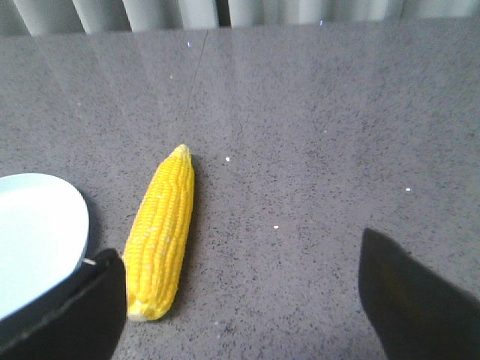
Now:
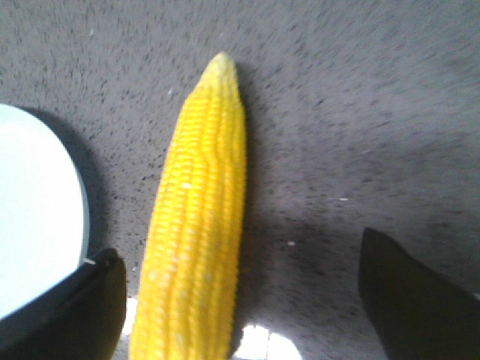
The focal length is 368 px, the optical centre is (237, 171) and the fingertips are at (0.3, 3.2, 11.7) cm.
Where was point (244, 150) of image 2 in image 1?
[192, 188]
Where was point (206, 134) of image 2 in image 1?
[172, 174]
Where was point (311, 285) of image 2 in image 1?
[230, 266]
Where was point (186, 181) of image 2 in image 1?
[158, 194]
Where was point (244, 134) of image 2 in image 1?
[193, 181]
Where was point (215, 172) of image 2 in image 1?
[175, 192]
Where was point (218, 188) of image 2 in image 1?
[176, 199]
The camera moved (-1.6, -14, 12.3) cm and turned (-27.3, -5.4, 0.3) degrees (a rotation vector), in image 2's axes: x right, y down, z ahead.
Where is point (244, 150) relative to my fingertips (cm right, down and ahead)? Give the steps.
In image 1: (192, 188)
Lens distortion: small
Without the rotation = (192, 188) rotated by (27.3, 5.4, -0.3) degrees = (225, 3)
Parallax in y = 3 - 150 = -147 px
Pixels from centre = 3 - 171 = -168 px
Depth = (focal length * move down - pixels from centre * move ahead) / parallax = (368 * (-14) - (-168) * 12.3) / (-147) = (-5152 - (-2066.4)) / (-147) = -3085.6 / (-147) = 21.0 cm
Right of the camera = (x - centre x) * depth / focal length = (244 - 237) * 21.0 / 368 = 0.4 cm
Down from the camera = (y - centre y) * depth / focal length = (150 - 171) * 21.0 / 368 = -1.2 cm
Offset = (right, down, depth) - fingertips = (0.4, -1.2, 21.0) - (0.3, 3.2, 11.7) = (0.1, -4.4, 9.3) cm
If I closed now, would that point be between the fingertips? no
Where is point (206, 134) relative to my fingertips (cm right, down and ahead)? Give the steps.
In image 1: (172, 174)
Lens distortion: small
Without the rotation = (172, 174) rotated by (27.3, 5.4, -0.3) degrees = (202, -14)
Parallax in y = -14 - 134 = -148 px
Pixels from centre = -14 - 171 = -185 px
Depth = (focal length * move down - pixels from centre * move ahead) / parallax = (368 * (-14) - (-185) * 12.3) / (-148) = (-5152 - (-2275.5)) / (-148) = -2876.5 / (-148) = 19.4 cm
Right of the camera = (x - centre x) * depth / focal length = (206 - 237) * 19.4 / 368 = -1.6 cm
Down from the camera = (y - centre y) * depth / focal length = (134 - 171) * 19.4 / 368 = -2.0 cm
Offset = (right, down, depth) - fingertips = (-1.6, -2.0, 19.4) - (0.3, 3.2, 11.7) = (-1.9, -5.2, 7.7) cm
If I closed now, would that point be between the fingertips? no
